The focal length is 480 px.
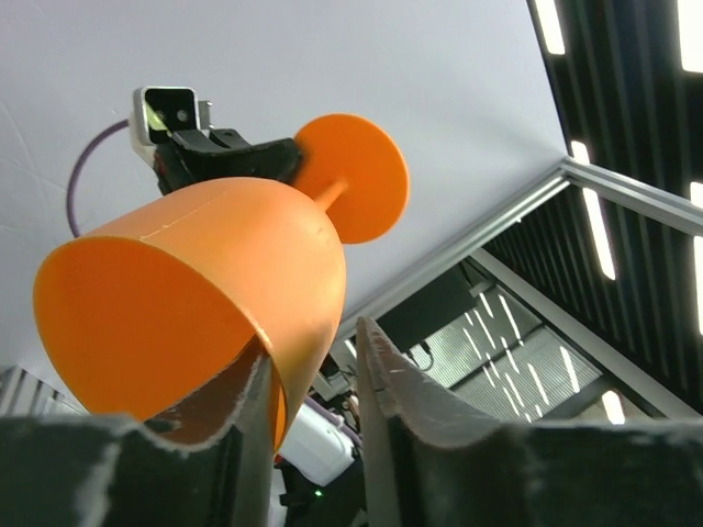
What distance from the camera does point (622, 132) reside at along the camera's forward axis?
7.965ft

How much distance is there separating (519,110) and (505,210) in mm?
169

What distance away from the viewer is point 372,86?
26.55 inches

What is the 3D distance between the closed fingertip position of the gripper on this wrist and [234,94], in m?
0.545

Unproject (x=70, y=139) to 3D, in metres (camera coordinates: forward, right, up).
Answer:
(0.569, -0.348, 0.153)

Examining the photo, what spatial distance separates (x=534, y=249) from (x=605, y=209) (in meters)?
1.229

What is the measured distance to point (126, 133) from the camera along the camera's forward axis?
590 millimetres

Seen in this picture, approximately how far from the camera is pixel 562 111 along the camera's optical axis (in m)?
2.724

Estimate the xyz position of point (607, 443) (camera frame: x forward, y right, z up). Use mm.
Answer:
(33, 18, -12)

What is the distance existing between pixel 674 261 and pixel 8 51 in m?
3.216

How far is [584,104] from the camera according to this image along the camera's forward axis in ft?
8.365

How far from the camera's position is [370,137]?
0.802 ft

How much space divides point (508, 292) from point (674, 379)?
5.357 feet

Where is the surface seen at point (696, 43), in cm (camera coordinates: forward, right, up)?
(182.7, 129.3, 82.6)

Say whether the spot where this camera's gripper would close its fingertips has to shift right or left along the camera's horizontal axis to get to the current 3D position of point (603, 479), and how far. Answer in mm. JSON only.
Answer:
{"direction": "right", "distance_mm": 26}

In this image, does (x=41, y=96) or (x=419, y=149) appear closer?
(x=41, y=96)

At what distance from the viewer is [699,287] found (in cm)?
272.7

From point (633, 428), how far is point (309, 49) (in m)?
0.661

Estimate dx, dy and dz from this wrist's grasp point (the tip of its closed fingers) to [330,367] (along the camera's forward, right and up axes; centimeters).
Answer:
(95.2, -4.2, -22.2)

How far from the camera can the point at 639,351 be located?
3.703m

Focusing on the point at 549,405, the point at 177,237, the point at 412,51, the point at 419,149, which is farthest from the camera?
the point at 549,405

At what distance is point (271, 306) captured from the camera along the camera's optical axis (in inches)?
4.83

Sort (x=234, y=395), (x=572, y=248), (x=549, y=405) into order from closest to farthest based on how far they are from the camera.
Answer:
(x=234, y=395) < (x=572, y=248) < (x=549, y=405)

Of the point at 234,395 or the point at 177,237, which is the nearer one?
the point at 234,395

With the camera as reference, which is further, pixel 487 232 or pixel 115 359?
pixel 487 232

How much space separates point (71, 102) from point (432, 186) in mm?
530

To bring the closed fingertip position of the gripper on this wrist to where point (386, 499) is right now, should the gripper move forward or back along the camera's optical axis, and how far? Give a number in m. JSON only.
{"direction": "back", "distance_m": 0.074}
